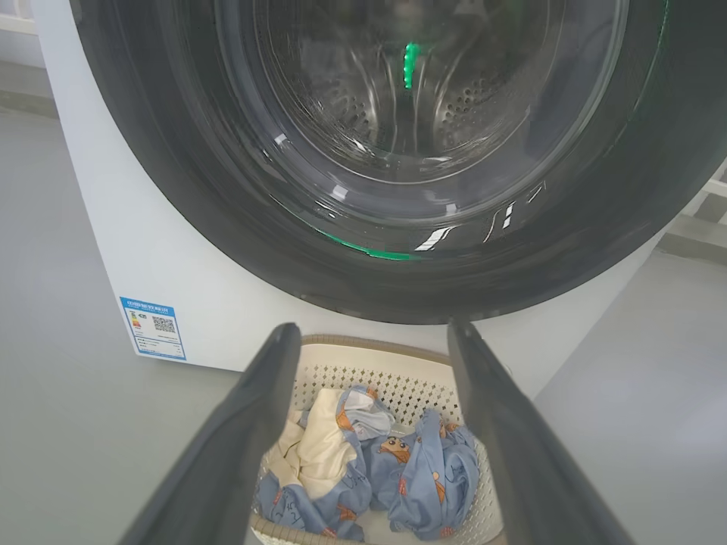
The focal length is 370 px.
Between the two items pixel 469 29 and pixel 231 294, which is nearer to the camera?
pixel 469 29

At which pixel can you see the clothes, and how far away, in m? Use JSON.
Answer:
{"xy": [422, 478], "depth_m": 0.394}

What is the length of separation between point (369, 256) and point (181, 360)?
13.73 inches

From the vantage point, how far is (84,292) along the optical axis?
653 millimetres

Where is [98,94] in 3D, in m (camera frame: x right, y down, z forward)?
(-0.225, -0.152, 0.327)

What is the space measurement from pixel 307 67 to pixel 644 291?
1076mm

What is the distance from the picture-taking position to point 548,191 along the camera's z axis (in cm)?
32.4

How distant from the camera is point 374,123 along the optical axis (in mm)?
371

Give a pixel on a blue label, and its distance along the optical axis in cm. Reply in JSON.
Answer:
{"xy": [154, 327], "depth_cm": 49.9}

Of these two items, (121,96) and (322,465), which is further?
(322,465)

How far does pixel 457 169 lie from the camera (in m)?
0.377

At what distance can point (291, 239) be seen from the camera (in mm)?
363

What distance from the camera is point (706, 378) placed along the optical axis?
732 millimetres

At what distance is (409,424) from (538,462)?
1.679 feet

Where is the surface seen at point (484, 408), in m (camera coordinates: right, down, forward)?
(0.026, 0.029, 0.076)

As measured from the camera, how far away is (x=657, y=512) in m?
0.487

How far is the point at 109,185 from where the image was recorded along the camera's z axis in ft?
1.244

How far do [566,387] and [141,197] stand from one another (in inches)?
28.30

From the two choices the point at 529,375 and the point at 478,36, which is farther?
the point at 529,375
